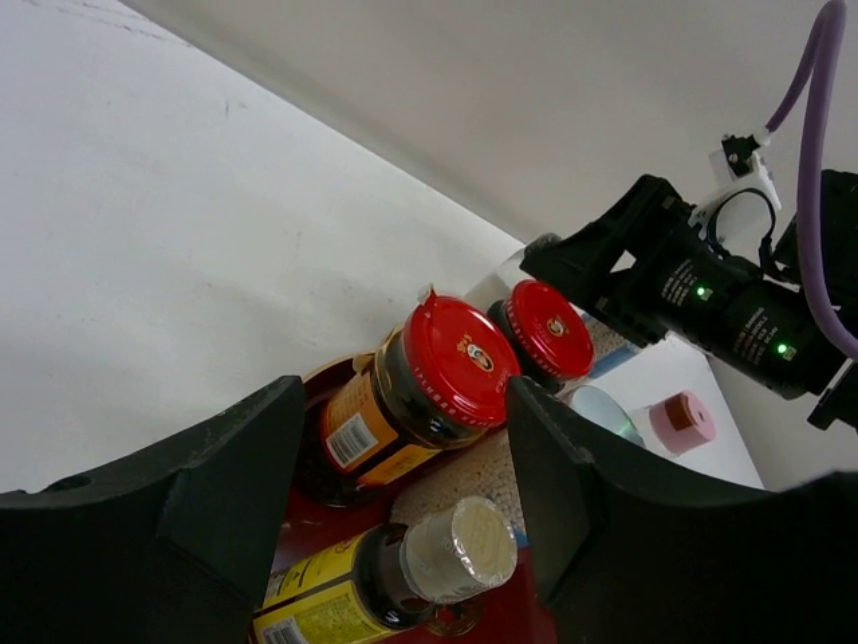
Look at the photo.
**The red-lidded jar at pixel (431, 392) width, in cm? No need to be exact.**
6cm.

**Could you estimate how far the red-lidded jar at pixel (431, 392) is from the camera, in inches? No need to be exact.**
9in.

